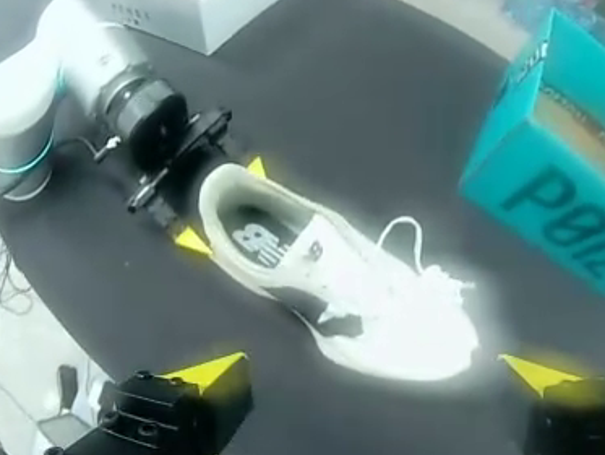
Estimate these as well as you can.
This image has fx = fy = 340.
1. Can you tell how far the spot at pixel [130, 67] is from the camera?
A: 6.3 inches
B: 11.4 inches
B
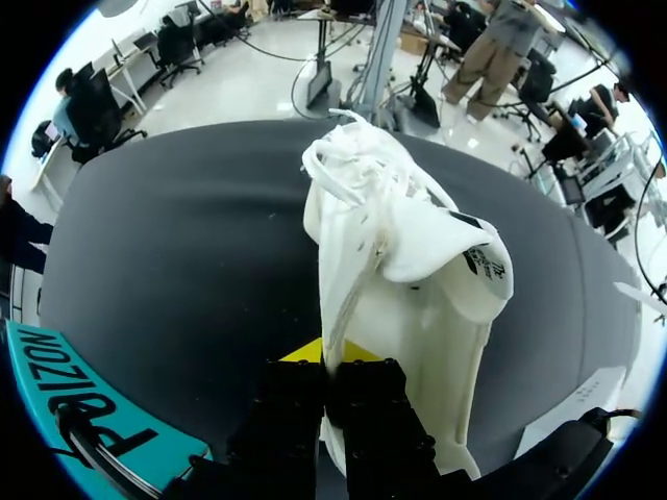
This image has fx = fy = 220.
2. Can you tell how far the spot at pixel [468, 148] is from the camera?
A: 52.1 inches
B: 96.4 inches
A
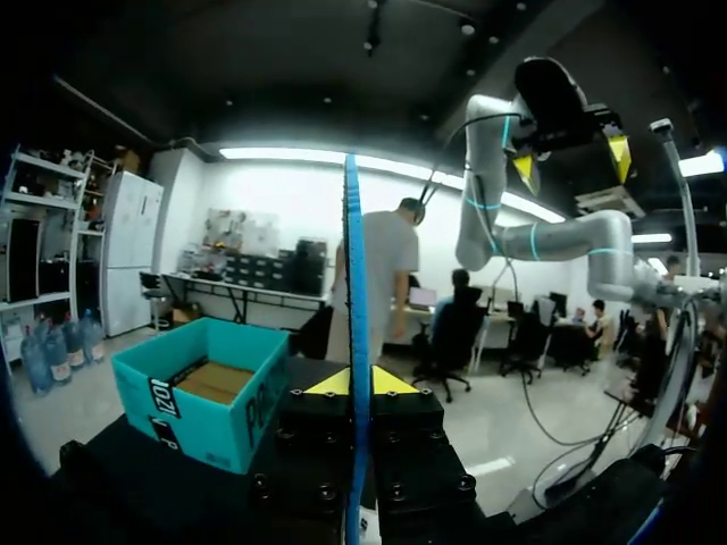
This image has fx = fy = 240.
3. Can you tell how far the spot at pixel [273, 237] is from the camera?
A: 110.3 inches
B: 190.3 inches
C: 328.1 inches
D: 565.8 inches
A
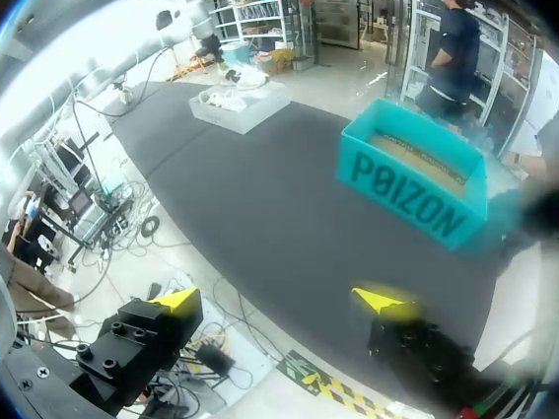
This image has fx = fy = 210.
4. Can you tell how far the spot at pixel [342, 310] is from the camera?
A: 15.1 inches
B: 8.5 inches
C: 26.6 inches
A
